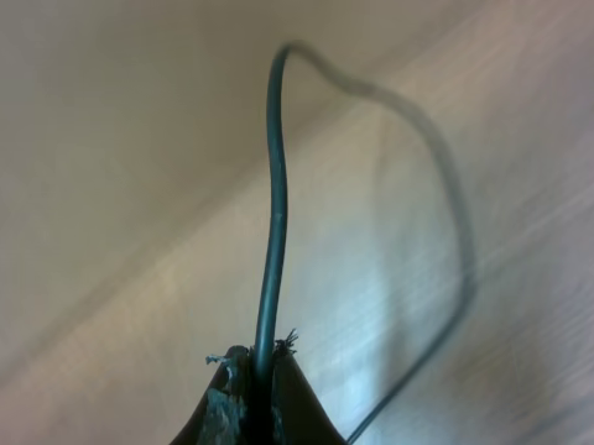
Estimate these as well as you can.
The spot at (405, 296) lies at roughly twenty-nine centimetres from the camera.
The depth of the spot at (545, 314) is twenty-six centimetres.
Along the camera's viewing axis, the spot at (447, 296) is twenty-eight centimetres out.
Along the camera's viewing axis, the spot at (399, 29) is thirty-one centimetres out.
